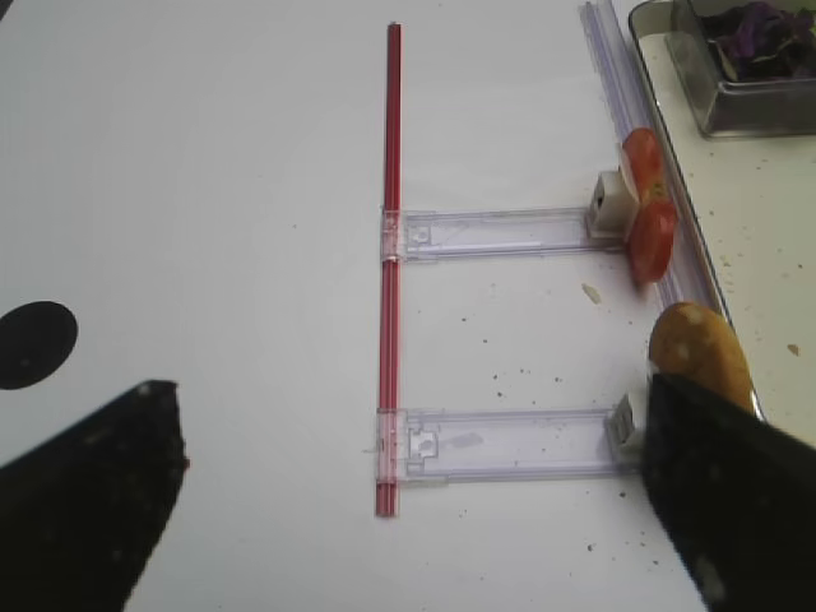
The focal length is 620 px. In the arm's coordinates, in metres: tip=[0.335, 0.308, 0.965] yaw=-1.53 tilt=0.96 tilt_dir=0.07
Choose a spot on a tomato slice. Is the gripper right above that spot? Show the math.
Tomato slice: at (650, 245)
Going straight down, the gripper lands at: (423, 575)
Gap right in the image ≈ 0.120 m
Gap up in the image ≈ 0.148 m
Image right, in the arm's axes = (cos(yaw), sin(yaw)) = (cos(-1.53), sin(-1.53)) = (0.041, -0.999)
Image up, in the arm's axes = (-sin(yaw), cos(yaw)) = (0.999, 0.041)
Move = gap right × image right + gap up × image up = 0.120 × (0.041, -0.999) + 0.148 × (0.999, 0.041) = (0.153, -0.114) m
Target = tip + move = (0.335, 0.308) + (0.153, -0.114) = (0.488, 0.194) m
Distance to move = √(0.153² + (-0.114)²) = 0.191 m
Lined up (within 0.02 m)? 0.191 ≥ 0.02, so no
